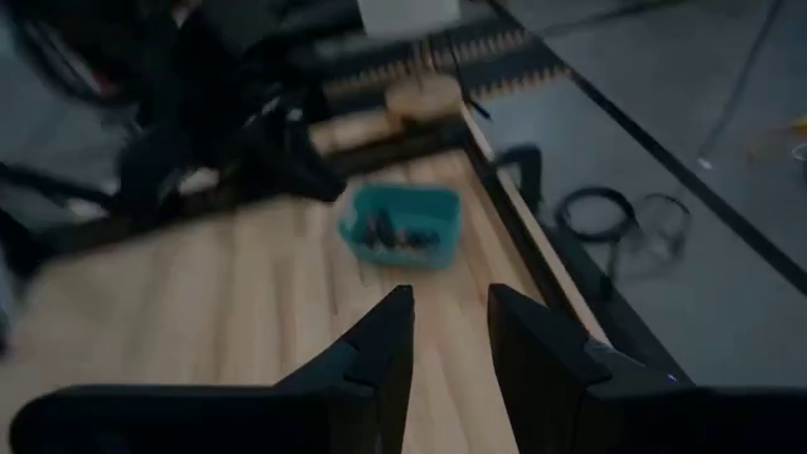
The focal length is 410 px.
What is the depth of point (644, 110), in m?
2.019
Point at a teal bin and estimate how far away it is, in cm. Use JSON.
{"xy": [421, 207], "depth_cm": 56.7}
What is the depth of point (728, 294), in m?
1.311
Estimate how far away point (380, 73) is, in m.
2.482
